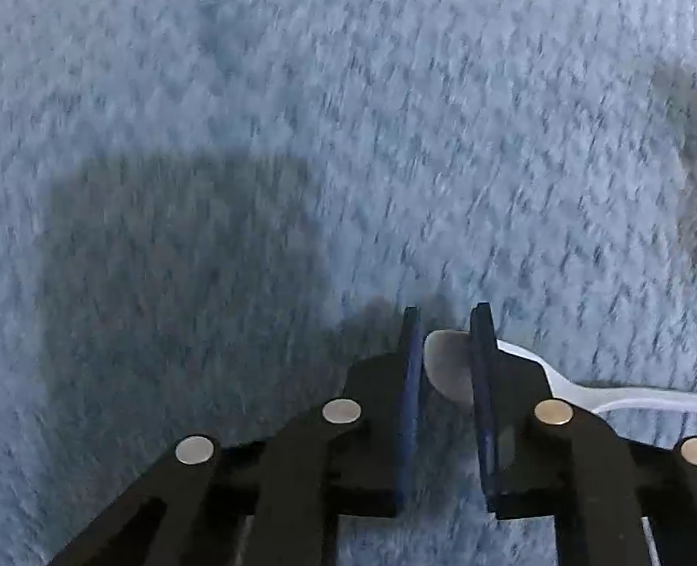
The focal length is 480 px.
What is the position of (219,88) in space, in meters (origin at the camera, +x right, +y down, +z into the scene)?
(-0.048, -0.066, 0.155)

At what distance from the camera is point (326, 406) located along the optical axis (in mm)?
86

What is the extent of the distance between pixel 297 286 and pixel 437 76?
0.093 m

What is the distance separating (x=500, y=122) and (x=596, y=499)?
140mm

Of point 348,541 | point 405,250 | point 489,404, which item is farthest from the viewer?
point 405,250

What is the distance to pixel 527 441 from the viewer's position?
0.249ft

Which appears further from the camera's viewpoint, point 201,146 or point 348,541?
point 201,146

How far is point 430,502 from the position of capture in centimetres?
12.8

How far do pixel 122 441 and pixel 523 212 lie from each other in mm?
149

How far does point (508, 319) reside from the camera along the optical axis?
0.144 meters

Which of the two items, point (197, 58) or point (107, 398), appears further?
point (197, 58)

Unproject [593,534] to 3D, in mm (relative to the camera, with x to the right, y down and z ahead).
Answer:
(30, 35, 51)

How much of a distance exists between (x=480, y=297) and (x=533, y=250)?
0.025 meters

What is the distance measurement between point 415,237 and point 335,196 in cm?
2.9

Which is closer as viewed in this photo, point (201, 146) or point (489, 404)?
point (489, 404)

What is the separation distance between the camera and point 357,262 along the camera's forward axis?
145 millimetres

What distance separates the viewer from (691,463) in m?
0.059

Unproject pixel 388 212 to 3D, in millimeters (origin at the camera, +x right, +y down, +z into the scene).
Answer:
(12, -22, 149)

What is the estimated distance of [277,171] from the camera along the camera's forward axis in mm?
149

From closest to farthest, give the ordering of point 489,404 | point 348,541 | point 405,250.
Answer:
1. point 489,404
2. point 348,541
3. point 405,250

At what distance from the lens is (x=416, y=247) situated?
0.147 meters

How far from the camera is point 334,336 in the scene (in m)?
0.139
